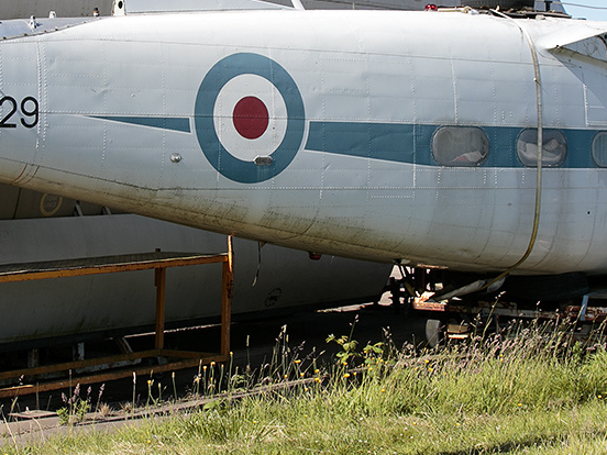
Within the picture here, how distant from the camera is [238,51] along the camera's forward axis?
35.3 feet

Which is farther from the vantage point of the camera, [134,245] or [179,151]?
[134,245]

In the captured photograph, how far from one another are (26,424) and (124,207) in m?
2.27

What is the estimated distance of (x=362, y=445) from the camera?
29.4 ft

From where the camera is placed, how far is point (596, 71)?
12.9 metres

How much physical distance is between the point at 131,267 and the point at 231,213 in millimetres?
1550

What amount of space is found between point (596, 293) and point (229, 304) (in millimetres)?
4324

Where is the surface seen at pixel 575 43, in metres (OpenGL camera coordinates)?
(3.11, 2.11, -12.67)

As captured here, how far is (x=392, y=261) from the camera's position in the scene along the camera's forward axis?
39.9 feet

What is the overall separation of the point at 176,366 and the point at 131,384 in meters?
1.03

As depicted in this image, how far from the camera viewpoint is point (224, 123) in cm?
1060

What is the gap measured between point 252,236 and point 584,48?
4.58 m

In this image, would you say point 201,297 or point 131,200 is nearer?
point 131,200

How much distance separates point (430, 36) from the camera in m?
11.9

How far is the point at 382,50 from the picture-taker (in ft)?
37.7

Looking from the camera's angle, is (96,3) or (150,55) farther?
(96,3)

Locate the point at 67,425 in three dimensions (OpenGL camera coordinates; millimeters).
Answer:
(-2127, -1784, -10022)

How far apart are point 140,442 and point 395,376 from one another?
2.62 meters

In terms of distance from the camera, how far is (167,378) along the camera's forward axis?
12.9m

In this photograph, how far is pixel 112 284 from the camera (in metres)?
12.7

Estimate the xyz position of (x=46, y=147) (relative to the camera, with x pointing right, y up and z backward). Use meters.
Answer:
(-2.32, 0.72, -9.91)
